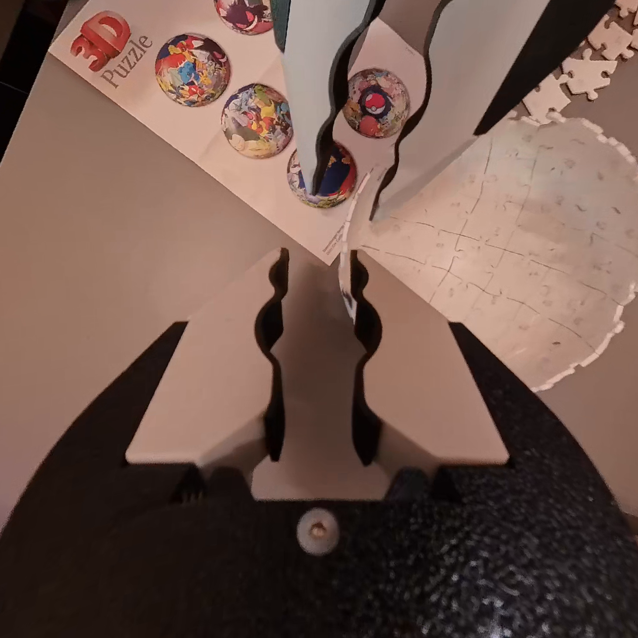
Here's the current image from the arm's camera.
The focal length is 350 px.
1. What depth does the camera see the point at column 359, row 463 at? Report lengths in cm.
24.5 cm
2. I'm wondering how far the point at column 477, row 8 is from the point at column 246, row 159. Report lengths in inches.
6.1 in
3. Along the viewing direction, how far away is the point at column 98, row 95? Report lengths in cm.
20.2 cm
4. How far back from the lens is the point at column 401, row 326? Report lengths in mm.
95 mm
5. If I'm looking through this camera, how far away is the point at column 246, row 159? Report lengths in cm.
21.5 cm
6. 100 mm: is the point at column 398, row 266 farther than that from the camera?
yes
